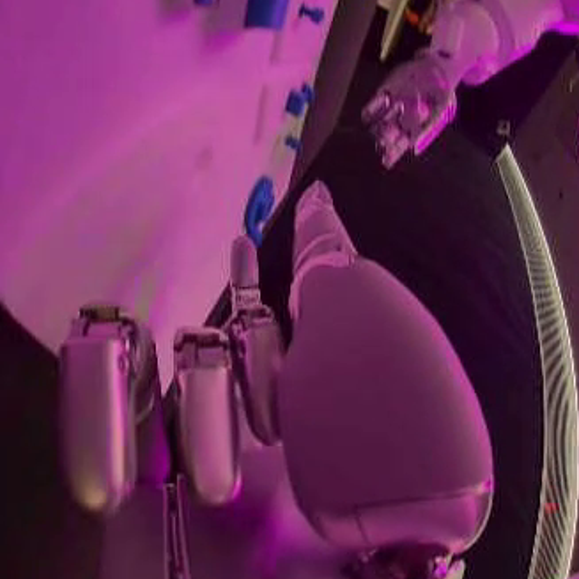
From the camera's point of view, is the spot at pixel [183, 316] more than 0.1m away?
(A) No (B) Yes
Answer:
B
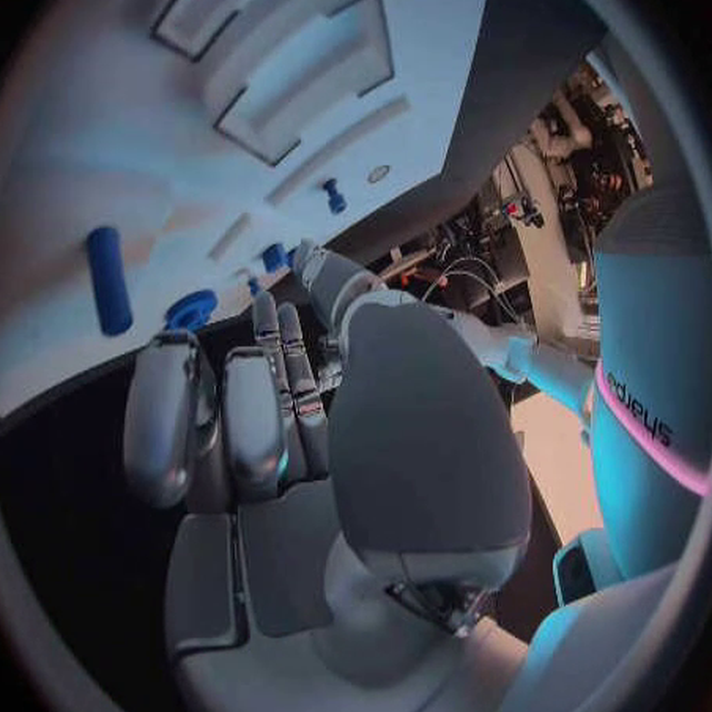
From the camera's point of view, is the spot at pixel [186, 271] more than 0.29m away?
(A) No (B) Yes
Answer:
A
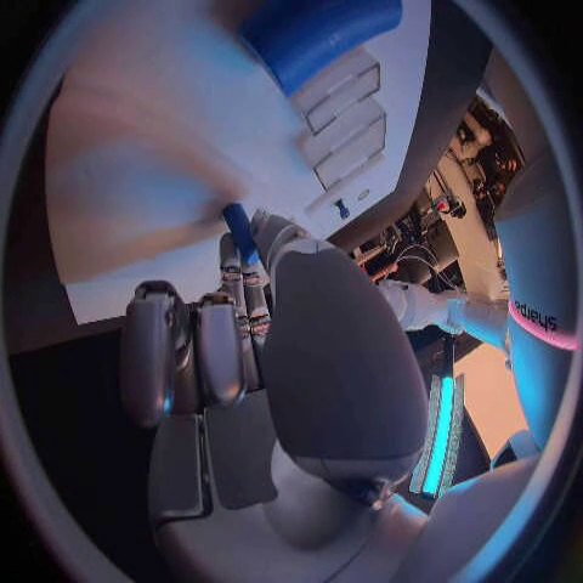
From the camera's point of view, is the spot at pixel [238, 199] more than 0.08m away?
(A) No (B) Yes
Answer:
B
